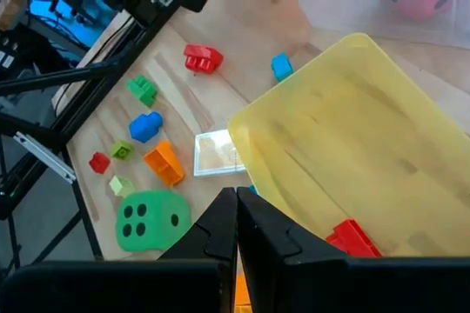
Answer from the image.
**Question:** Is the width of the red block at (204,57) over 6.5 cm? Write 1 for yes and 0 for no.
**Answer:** 0

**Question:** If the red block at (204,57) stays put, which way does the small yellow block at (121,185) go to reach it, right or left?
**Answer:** right

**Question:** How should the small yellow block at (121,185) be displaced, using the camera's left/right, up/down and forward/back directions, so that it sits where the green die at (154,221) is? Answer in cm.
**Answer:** right 8.5 cm; down 3.4 cm; back 12.5 cm

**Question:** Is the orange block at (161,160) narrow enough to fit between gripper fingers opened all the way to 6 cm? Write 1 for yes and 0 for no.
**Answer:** 1

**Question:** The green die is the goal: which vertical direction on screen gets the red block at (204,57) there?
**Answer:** down

